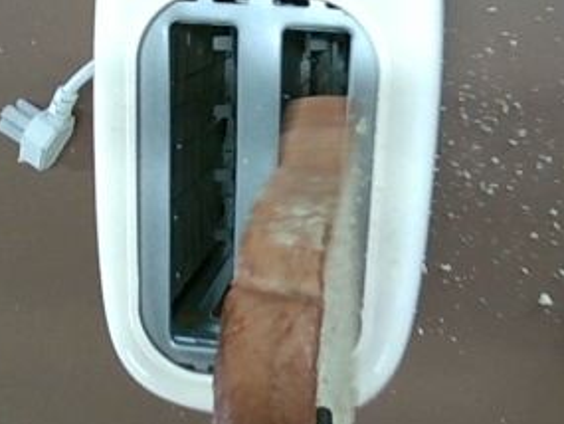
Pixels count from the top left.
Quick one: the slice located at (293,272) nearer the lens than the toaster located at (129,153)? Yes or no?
yes
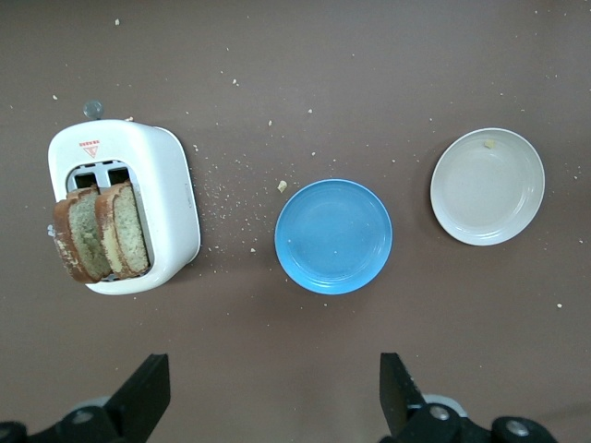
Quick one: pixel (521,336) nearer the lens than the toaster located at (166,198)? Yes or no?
no
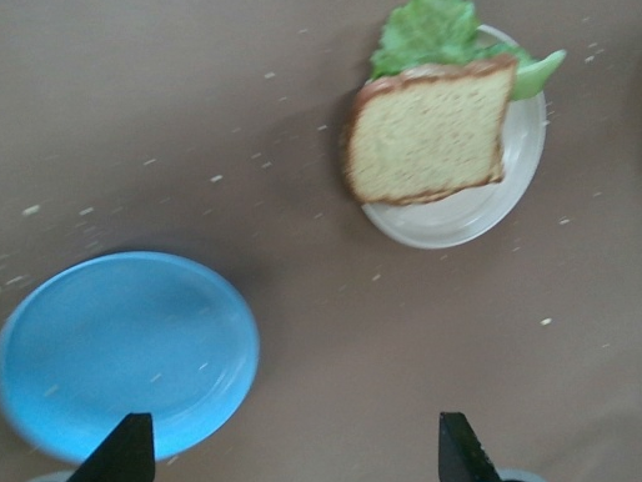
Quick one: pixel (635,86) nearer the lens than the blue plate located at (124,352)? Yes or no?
no
